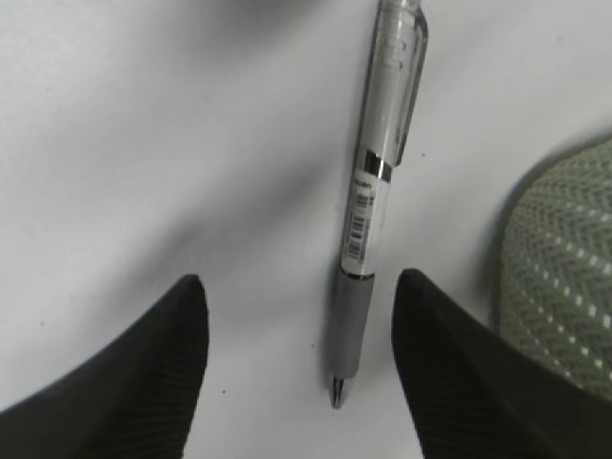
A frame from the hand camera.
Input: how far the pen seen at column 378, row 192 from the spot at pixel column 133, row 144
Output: About 0.071 m.
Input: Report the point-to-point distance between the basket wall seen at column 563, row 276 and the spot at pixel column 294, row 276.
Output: About 0.077 m.
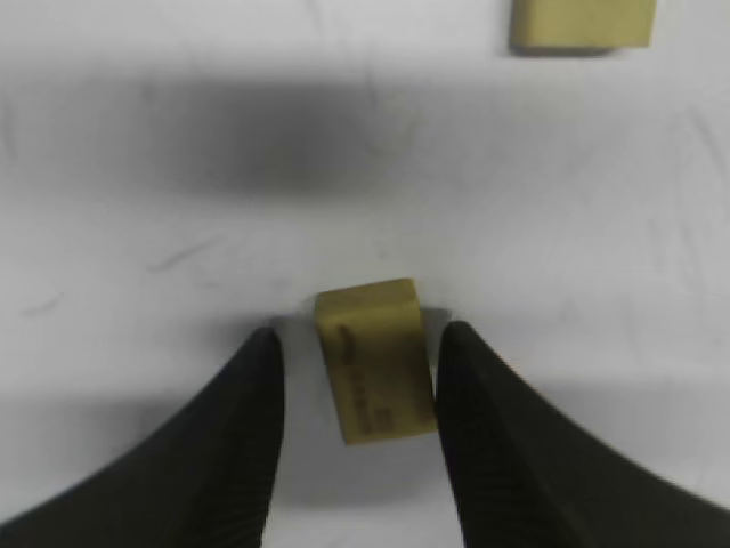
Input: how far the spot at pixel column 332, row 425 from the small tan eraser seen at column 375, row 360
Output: About 0.027 m.
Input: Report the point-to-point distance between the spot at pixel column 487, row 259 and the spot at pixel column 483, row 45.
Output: About 0.041 m.
